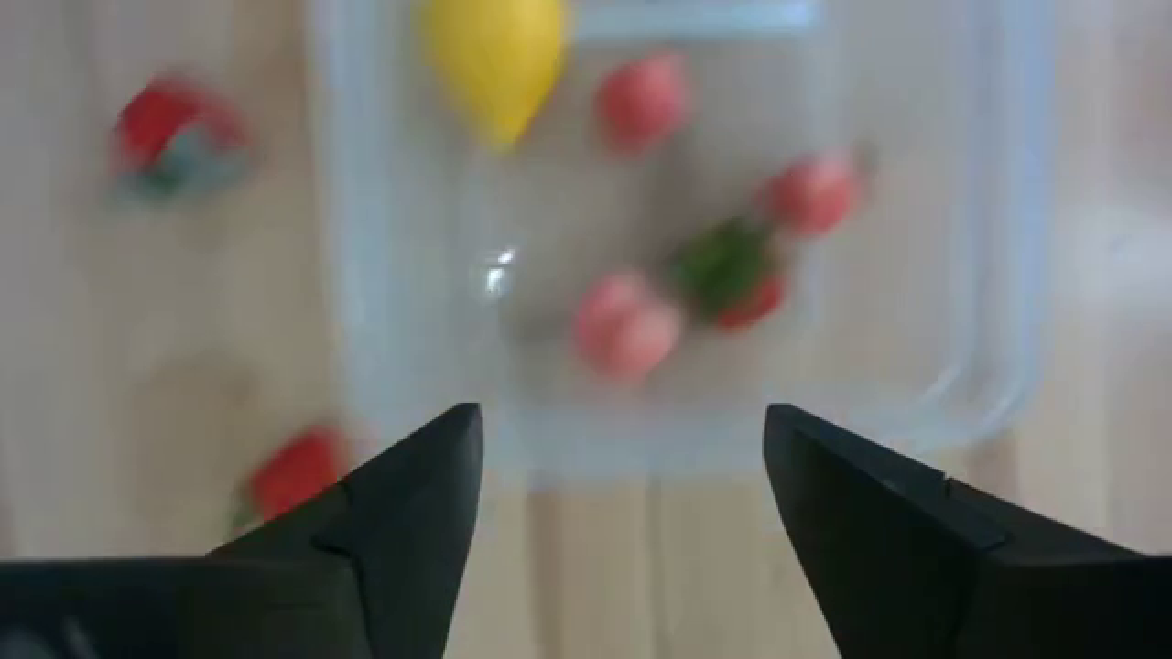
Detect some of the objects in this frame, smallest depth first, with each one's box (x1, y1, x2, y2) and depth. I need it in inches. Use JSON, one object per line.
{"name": "yellow lemon", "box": [421, 0, 568, 150], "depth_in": 6.6}
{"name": "pink round fruit", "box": [573, 273, 683, 383], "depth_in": 7.4}
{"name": "red strawberry", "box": [247, 427, 342, 522], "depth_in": 7.6}
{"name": "pink round fruit", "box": [595, 53, 689, 154], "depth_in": 7.9}
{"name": "clear plastic container", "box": [315, 0, 1051, 481], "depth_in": 8.2}
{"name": "red strawberry", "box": [764, 156, 863, 236], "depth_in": 8.2}
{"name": "red strawberry", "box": [716, 276, 786, 331], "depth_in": 8.2}

